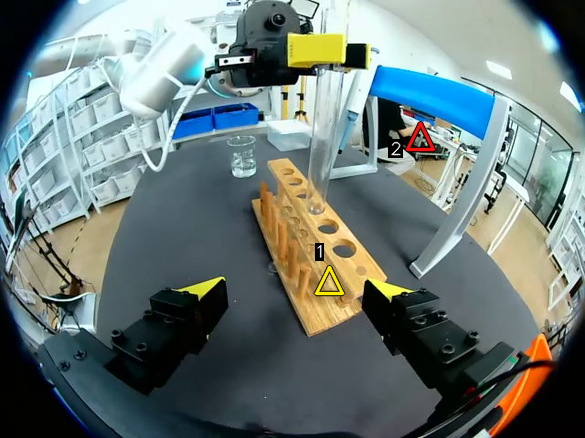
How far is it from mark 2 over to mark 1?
3273 millimeters
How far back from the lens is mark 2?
2477 millimeters
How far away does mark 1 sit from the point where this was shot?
219 millimeters
